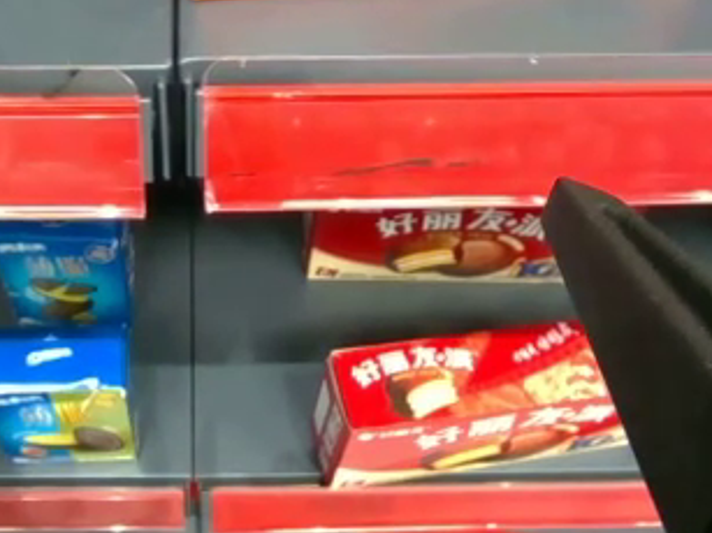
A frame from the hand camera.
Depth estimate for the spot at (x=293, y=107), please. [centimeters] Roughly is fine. Close to 23 cm.
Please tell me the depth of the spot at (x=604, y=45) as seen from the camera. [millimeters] I'd estimate 250 mm.
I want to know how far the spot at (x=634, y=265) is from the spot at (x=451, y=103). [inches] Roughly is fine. ~5 in
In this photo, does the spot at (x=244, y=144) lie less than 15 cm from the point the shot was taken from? No.
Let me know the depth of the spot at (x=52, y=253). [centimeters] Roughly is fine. Around 52 cm.
